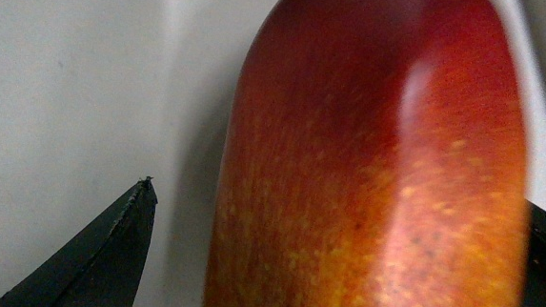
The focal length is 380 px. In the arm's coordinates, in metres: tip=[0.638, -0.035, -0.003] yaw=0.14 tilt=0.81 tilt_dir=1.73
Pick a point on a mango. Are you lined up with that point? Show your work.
Mango: pixel (371, 151)
Going straight down, the gripper lands at: (307, 188)
Error right in the picture ≈ 0.007 m
Error up in the picture ≈ 0.003 m
Picture right, in the arm's axes = (cos(yaw), sin(yaw)) = (cos(0.14), sin(0.14)) = (0.990, 0.140)
Picture up, in the arm's axes = (-sin(yaw), cos(yaw)) = (-0.140, 0.990)
Move = error right × picture right + error up × picture up = 0.007 × (0.990, 0.140) + 0.003 × (-0.140, 0.990) = (0.007, 0.004) m
Goal = tip + move = (0.638, -0.035) + (0.007, 0.004) = (0.645, -0.031) m
Distance to move = √(0.007² + 0.004²) = 0.008 m
Lined up (within 0.02 m)? 0.008 < 0.02, so yes
